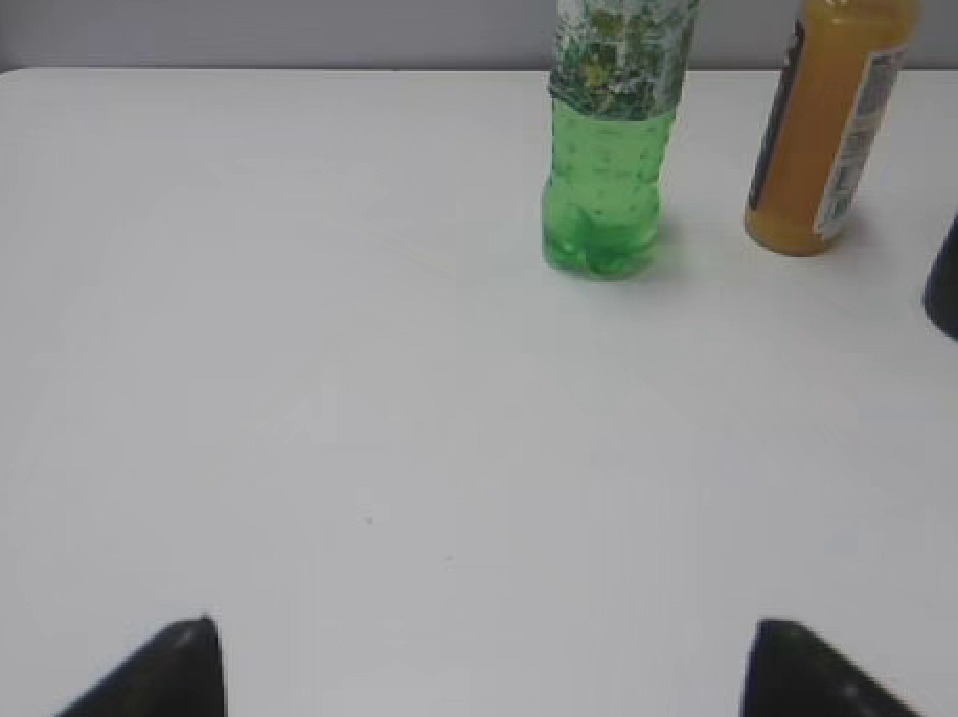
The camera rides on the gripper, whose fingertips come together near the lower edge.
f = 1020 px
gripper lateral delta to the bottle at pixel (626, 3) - right 65 millimetres
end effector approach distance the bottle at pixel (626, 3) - 364 millimetres
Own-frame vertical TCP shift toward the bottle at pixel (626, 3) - up
